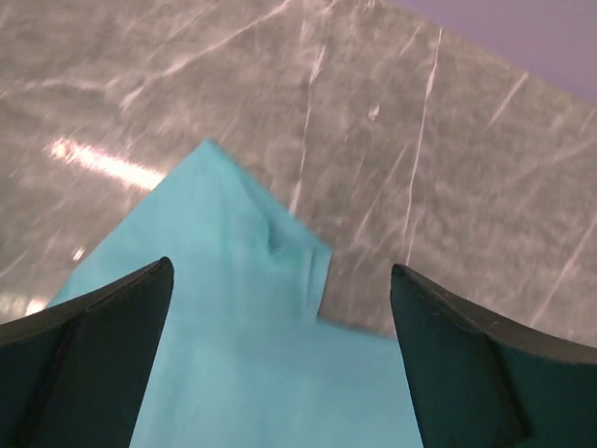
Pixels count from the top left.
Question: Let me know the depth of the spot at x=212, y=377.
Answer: 29.6 cm

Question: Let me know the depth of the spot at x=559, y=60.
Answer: 31.6 cm

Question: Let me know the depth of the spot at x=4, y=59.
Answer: 25.7 cm

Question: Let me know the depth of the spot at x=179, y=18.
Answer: 27.9 cm

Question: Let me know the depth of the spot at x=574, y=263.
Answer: 36.2 cm

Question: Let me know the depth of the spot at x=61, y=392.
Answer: 8.0 cm

